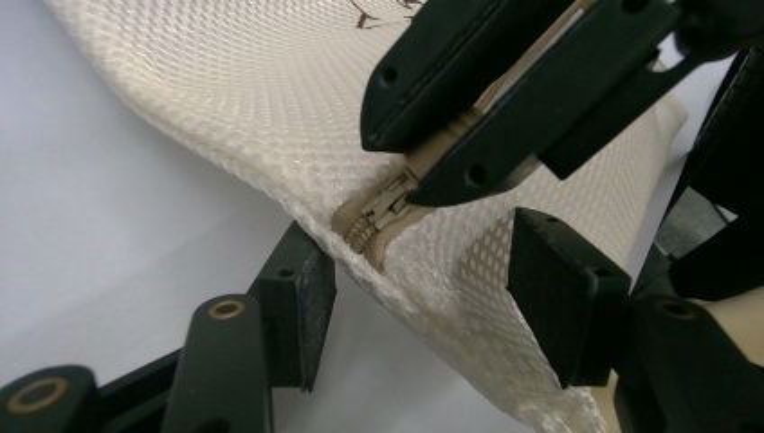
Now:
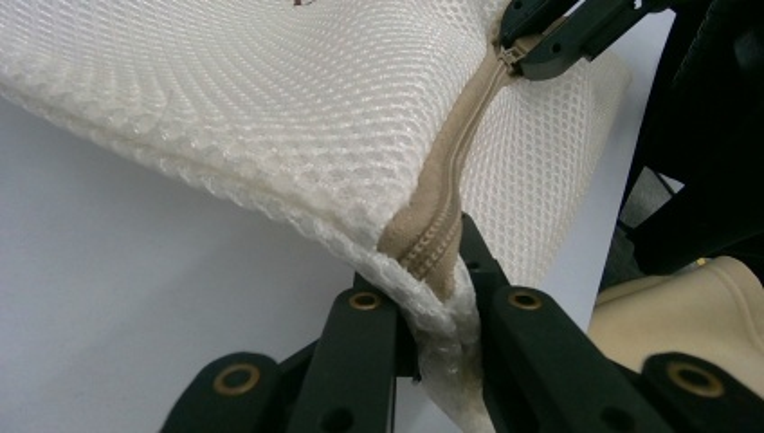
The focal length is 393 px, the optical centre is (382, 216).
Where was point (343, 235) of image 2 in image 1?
moved
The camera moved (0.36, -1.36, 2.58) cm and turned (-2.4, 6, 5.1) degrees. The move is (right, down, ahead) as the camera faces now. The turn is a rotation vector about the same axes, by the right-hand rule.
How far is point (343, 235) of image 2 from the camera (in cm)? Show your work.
Match in image 1: it moved, so can't triangulate
Depth ≈ 7.5 cm
